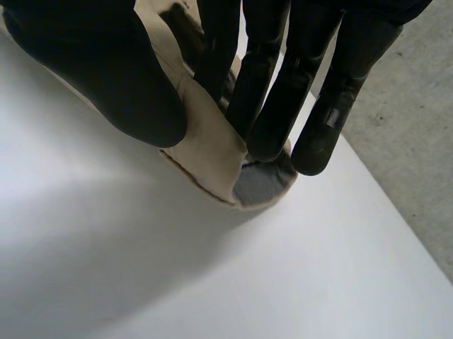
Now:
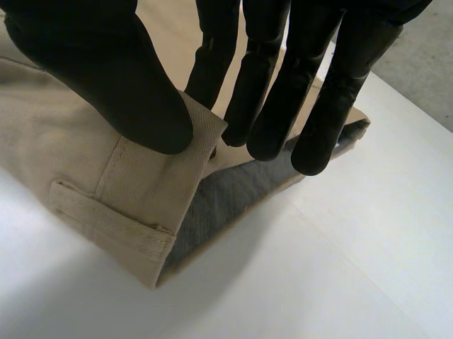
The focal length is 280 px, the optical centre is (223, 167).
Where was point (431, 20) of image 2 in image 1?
[417, 112]
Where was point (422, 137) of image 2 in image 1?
[377, 233]
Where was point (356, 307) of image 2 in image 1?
out of view
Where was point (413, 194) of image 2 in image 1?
[331, 311]
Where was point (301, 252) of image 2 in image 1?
out of view
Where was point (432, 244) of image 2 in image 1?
out of view
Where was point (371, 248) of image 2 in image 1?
out of view
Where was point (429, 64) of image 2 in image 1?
[407, 155]
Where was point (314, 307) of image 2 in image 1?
out of view
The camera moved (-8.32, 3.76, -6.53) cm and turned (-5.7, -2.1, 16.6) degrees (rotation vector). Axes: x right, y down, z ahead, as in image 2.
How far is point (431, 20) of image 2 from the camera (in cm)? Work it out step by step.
Same point in image 1: (417, 112)
Lens distortion: small
With the camera's turn undone = (417, 112) rotated by (5.7, 2.1, -16.6) degrees = (410, 22)
Parallax in x = 410 - 431 = -21 px
Pixels from centre = 410 - 223 = 187 px
Depth = (focal length * move right - pixels from centre * move ahead) / parallax = (280 * (-8.32) - 187 * (-6.53)) / (-21) = (-2329.6 - (-1221.11)) / (-21) = -1108.49 / (-21) = 52.8 cm
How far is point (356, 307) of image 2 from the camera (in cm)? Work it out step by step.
Same point in image 1: out of view, so can't triangulate
Depth ≈ 18.4 cm
